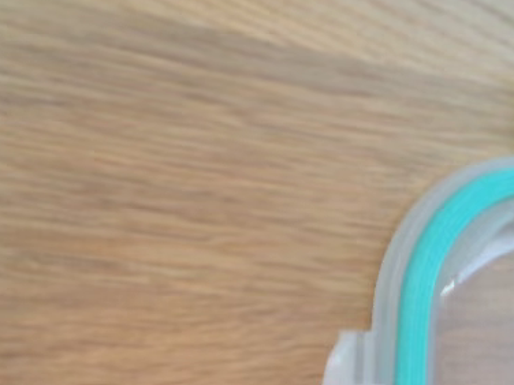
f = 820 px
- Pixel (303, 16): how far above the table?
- 0 mm
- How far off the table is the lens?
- 145 mm
